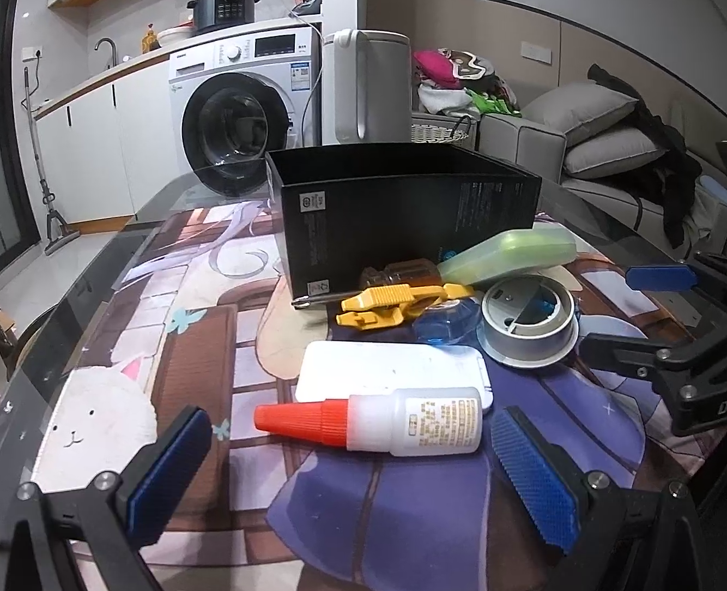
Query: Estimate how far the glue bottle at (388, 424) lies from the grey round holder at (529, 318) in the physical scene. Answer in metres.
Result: approx 0.090 m
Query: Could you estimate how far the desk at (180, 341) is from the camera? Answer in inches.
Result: I'd say 6.6 in.
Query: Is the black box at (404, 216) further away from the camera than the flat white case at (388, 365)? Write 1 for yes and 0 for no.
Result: 1
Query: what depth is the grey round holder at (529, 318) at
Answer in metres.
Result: Looks like 0.151 m.
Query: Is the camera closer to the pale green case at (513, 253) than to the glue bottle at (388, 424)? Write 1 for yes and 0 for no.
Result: 0
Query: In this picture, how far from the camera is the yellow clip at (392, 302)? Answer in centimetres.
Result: Somewhere near 15.9 cm.
